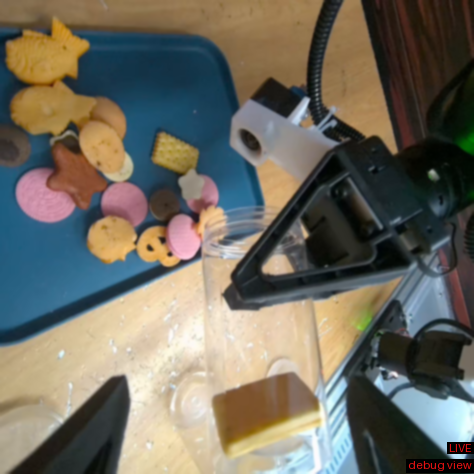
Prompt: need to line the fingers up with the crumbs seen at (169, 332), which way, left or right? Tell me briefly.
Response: Pretty sure it's left.

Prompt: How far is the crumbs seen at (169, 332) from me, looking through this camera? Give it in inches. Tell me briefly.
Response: It's 11.6 in away.

